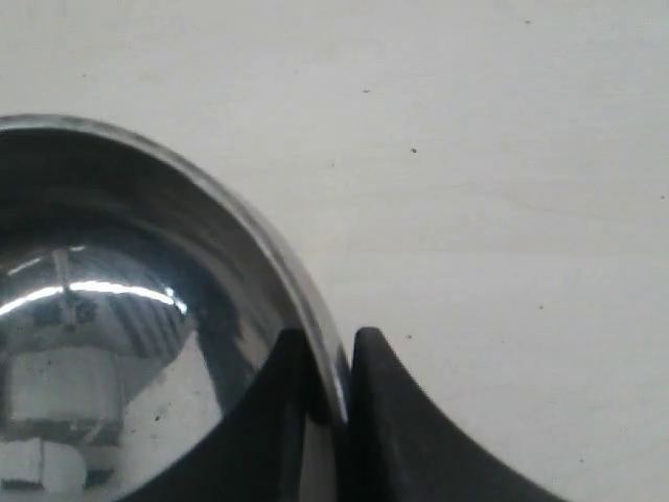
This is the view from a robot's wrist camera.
Prompt: How far away does the spot at x=489, y=410 sit from the point where this was shot?
Response: 14.2 centimetres

Prompt: Judging by depth only, is the spot at x=543, y=463 nearer to the viewer than the spot at x=306, y=263? (yes/no)
Response: yes

Prompt: The spot at x=56, y=101 — depth?
Response: 19.1 centimetres

Prompt: What's the camera depth reading for the spot at x=318, y=191?
Response: 16.6 centimetres

